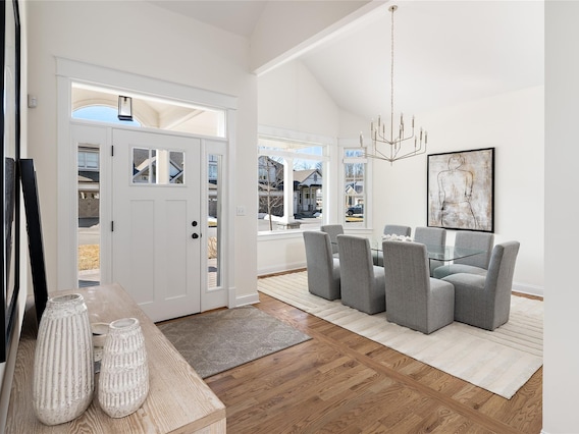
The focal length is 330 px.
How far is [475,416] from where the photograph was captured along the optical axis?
205 cm

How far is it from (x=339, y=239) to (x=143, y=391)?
324cm

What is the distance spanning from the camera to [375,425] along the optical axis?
197 cm

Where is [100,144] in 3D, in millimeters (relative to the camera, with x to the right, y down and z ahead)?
(-1772, -683, 3052)

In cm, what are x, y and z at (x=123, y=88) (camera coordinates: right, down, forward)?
(-159, -124, 313)

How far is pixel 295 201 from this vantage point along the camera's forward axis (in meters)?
6.43

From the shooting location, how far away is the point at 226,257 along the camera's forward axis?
3.90 meters

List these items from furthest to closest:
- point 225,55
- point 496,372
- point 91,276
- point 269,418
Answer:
1. point 225,55
2. point 91,276
3. point 496,372
4. point 269,418

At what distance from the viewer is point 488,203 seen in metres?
5.02

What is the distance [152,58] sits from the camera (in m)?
3.28

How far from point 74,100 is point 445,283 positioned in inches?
158

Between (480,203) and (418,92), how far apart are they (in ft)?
6.67

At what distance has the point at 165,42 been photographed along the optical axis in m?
3.36

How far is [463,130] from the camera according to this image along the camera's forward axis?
17.5 ft

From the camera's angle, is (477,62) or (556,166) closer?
(556,166)

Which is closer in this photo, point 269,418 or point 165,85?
point 269,418

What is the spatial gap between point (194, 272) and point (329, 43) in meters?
4.13

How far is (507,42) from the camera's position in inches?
158

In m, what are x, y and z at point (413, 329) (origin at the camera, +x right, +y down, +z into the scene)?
(1.23, 1.12, 3.31)

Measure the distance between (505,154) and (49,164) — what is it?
5.60m

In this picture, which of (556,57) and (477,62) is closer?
(556,57)

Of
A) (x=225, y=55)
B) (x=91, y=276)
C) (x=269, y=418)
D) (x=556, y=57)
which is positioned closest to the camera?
(x=556, y=57)

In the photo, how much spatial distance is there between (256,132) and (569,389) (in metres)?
3.56
